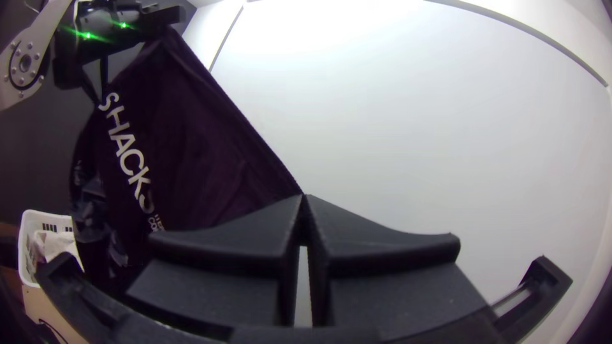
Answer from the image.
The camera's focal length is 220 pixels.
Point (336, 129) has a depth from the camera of 0.516 m.
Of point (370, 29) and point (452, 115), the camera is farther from point (370, 29).
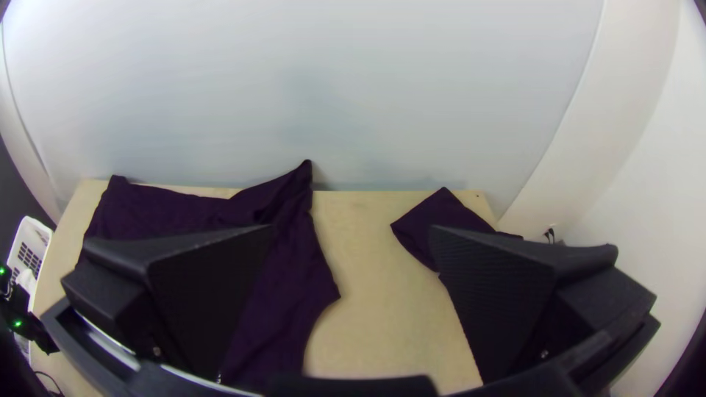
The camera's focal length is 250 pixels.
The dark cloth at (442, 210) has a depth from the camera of 0.468 m.
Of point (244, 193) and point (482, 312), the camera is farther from point (244, 193).
